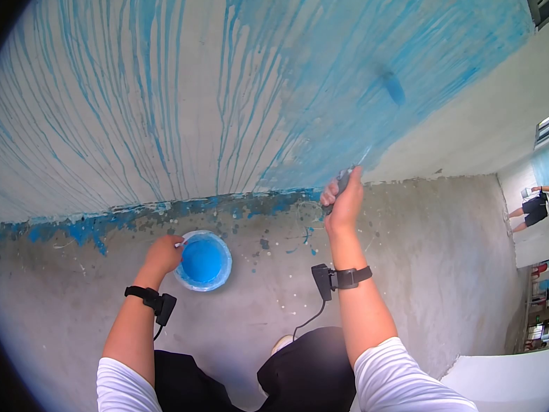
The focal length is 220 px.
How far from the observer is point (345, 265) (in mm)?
363

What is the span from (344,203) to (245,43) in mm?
300

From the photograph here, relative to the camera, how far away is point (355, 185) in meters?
0.368

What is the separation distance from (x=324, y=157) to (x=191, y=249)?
0.525 meters

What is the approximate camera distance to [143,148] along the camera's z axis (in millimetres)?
388

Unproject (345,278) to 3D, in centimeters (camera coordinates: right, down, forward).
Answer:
(12.2, 12.9, 35.1)

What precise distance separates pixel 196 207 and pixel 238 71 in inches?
22.47

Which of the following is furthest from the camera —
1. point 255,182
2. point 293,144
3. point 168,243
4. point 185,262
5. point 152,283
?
point 255,182

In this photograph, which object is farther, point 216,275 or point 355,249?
point 216,275

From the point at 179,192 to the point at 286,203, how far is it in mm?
427

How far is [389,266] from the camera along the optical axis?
95.0cm

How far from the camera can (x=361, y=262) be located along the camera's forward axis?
358 millimetres

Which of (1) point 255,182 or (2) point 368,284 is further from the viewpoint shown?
(1) point 255,182

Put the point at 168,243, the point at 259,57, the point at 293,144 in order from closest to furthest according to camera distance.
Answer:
the point at 259,57 < the point at 168,243 < the point at 293,144

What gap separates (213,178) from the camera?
63.0cm

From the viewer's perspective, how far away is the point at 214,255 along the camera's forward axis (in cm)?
69.0

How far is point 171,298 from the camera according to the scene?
0.379 metres

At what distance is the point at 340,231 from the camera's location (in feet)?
1.207

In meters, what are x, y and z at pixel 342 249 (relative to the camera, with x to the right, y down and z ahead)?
(0.119, 0.078, 0.369)

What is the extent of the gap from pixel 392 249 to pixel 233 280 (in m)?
0.802

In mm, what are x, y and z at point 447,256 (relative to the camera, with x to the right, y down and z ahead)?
(1257, 394, 1188)

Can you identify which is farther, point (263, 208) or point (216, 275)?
point (263, 208)

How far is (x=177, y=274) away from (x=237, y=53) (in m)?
0.562
